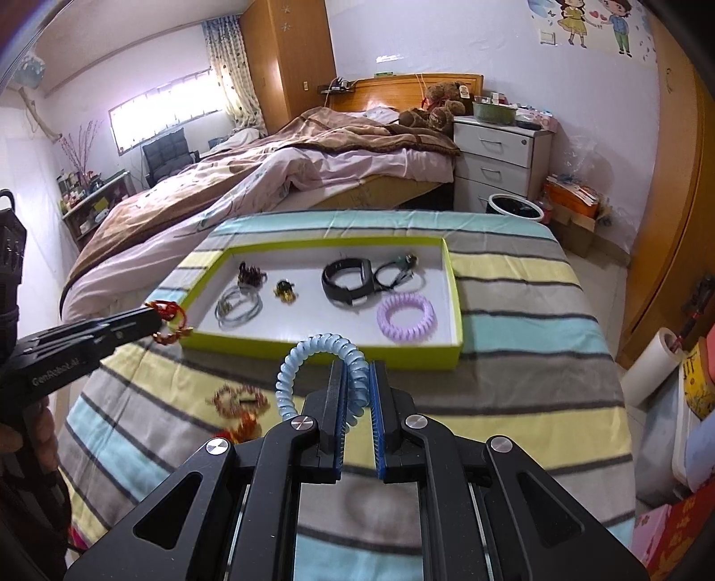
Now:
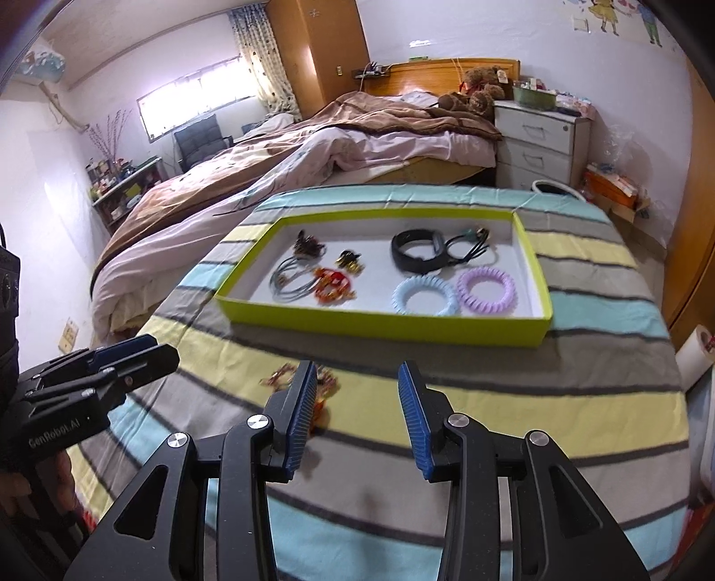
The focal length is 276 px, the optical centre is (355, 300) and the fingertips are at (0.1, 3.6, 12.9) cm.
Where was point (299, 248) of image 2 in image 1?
[241, 278]
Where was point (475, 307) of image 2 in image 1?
[391, 334]
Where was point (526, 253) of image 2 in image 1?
[449, 278]
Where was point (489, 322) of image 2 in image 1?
[403, 349]
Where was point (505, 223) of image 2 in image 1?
[435, 248]
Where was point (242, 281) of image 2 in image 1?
[192, 308]
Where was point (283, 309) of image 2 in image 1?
[225, 335]
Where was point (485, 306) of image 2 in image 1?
[400, 333]
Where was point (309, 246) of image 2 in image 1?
[251, 275]
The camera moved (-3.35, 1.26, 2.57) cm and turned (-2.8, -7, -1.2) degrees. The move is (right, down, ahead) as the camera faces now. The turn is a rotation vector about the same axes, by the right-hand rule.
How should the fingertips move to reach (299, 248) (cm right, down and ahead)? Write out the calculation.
Same point in image 1: (241, 278)
Lens distortion: too large to triangulate
Depth by eye ≈ 29.3 cm
Right of the camera ≈ -6.1 cm
Down from the camera ≈ -5.7 cm
From the fingertips = (right, down, depth) − fingertips = (-6.1, -5.7, 29.3) − (0.1, 3.6, 12.9) = (-6.2, -9.3, 16.4) cm
Between the fingers? no
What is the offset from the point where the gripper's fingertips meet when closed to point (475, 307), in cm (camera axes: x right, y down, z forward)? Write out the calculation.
Same point in image 1: (391, 334)
Lens distortion: too large to triangulate
Depth by eye ≈ 20.2 cm
Right of the camera ≈ 9.4 cm
Down from the camera ≈ 0.6 cm
From the fingertips = (right, down, depth) − fingertips = (9.4, 0.6, 20.2) − (0.1, 3.6, 12.9) = (9.3, -3.0, 7.3) cm
Between the fingers? no
